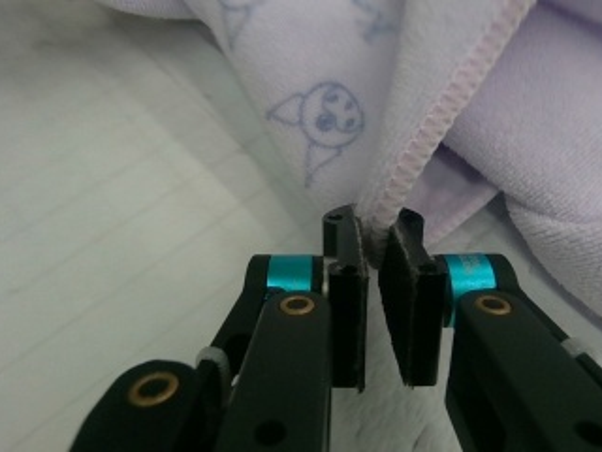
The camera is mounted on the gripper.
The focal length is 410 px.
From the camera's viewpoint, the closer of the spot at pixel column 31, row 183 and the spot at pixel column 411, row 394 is the spot at pixel column 411, row 394.
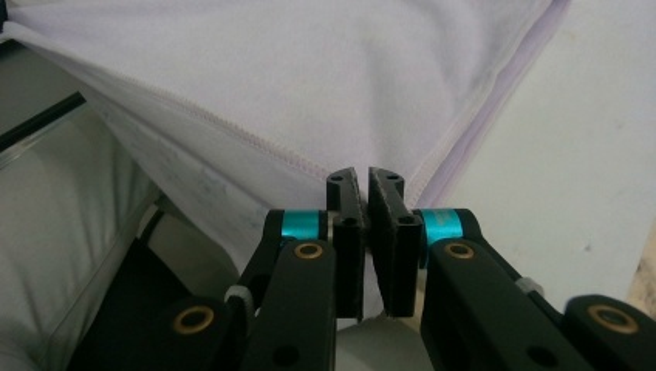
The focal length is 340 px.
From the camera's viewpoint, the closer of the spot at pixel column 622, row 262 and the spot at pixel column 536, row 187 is the spot at pixel column 622, row 262.
